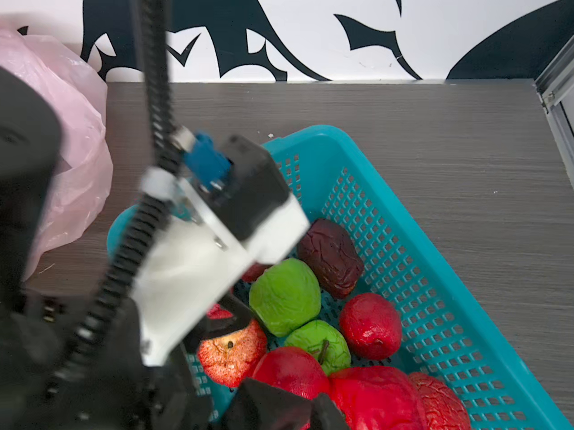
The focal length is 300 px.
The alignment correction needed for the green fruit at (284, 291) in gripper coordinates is 2cm to the right and 8cm down.
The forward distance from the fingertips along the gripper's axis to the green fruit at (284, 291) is 17cm.
